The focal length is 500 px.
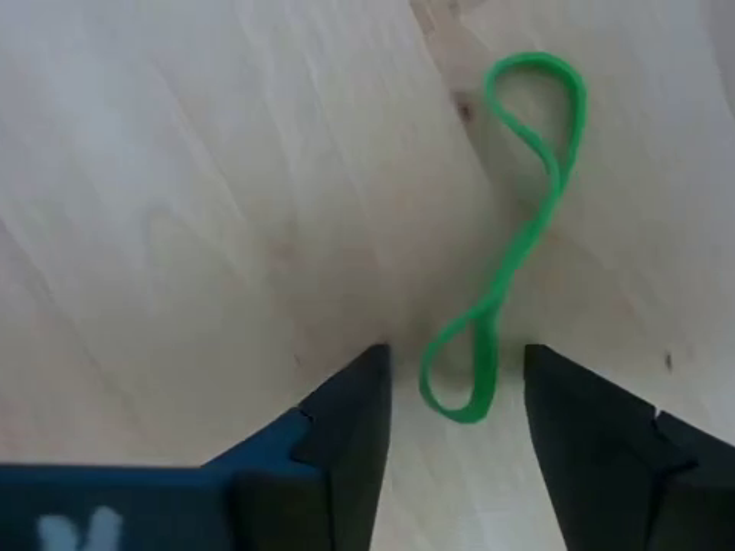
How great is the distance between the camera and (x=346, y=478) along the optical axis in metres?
0.065

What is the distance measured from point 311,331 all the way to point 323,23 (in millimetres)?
59

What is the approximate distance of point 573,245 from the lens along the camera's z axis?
9.5 cm

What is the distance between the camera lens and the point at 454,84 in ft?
0.295

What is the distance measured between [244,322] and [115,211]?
0.109 ft

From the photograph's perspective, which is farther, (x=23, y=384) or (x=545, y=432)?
(x=23, y=384)

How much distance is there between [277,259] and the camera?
0.101 m

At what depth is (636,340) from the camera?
0.098 metres

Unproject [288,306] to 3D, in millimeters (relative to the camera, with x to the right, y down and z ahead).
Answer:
(-16, 6, 103)

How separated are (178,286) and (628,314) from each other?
9.2cm

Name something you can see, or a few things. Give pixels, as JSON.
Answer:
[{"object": "green rubber band", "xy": [516, 251]}]

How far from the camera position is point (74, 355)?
4.33 inches

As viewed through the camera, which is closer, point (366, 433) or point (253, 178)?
point (366, 433)

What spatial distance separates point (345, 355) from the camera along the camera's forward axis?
104 mm

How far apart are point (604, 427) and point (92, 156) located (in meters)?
0.102

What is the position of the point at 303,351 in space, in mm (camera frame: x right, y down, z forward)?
(-13, 16, 105)

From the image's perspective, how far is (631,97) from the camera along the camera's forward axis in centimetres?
8.7
